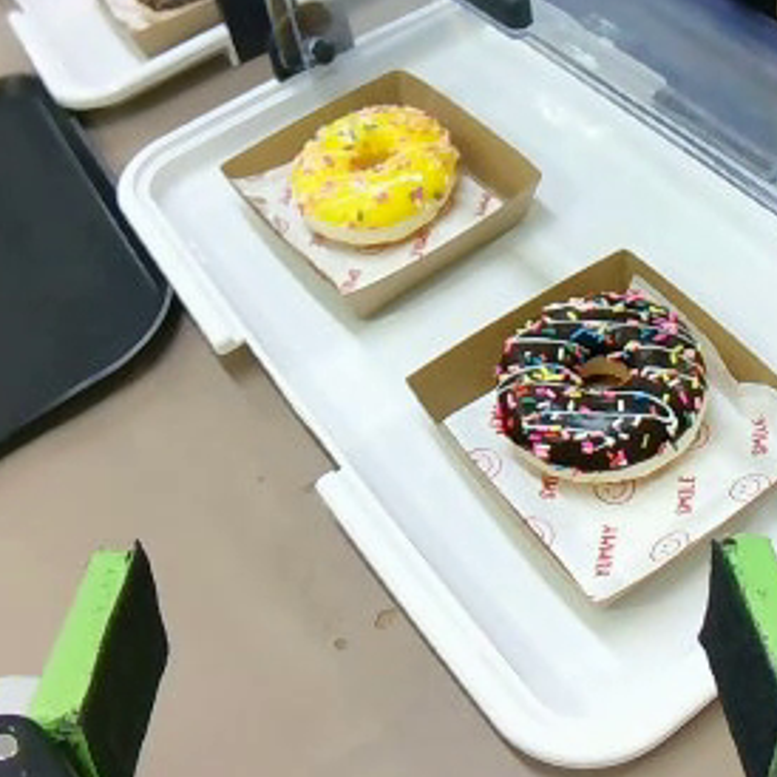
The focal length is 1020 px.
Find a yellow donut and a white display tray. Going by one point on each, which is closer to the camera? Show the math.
Yellow donut: at (378, 171), depth: about 55.5 cm
White display tray: at (582, 682), depth: about 38.4 cm
Compare the depths: 38.4 < 55.5
Closer: white display tray
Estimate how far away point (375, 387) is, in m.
0.49
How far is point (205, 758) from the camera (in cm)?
37.6
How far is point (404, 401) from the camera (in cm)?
48.8
